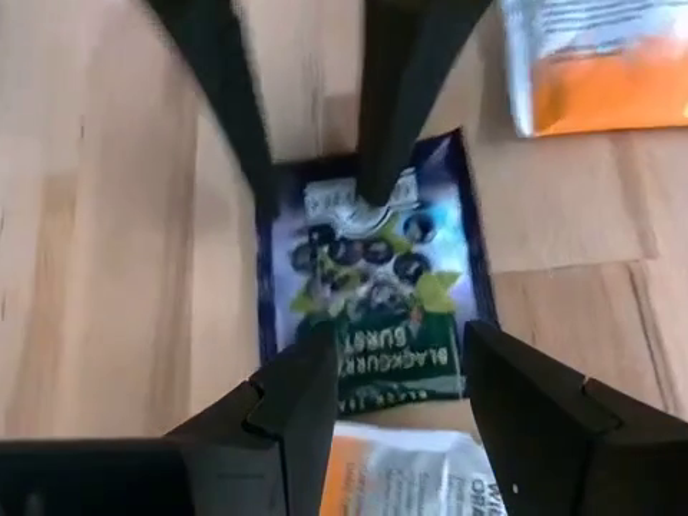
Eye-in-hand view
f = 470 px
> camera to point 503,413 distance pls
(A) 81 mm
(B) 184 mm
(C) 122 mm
A
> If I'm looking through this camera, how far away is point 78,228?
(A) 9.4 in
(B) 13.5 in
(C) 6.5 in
C
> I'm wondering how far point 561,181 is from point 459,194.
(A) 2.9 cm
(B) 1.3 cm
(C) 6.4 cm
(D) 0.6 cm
A
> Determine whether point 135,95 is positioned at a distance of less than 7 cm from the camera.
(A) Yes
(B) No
B
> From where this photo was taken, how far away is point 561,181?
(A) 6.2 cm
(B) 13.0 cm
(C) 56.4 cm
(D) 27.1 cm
B
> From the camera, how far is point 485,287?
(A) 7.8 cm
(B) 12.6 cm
B
